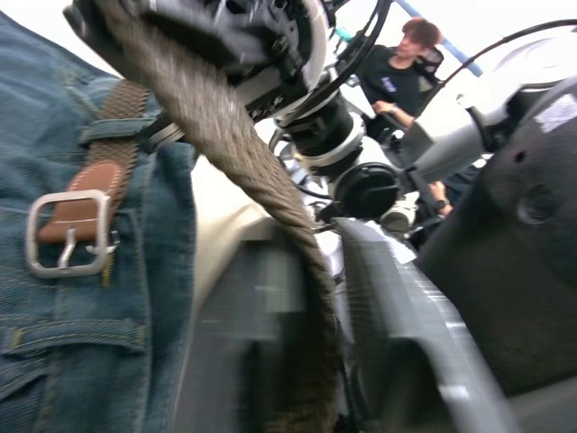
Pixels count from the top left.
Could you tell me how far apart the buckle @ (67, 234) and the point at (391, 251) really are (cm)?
~17.4 cm

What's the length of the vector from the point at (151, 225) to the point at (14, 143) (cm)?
~9.9 cm

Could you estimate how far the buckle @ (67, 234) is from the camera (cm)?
~18.2 cm

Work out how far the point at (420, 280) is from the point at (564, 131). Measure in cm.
~24.5 cm

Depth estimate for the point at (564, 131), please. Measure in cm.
~23.6 cm

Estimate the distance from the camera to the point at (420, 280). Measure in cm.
~6.6 cm

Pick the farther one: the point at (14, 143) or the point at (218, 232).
the point at (218, 232)

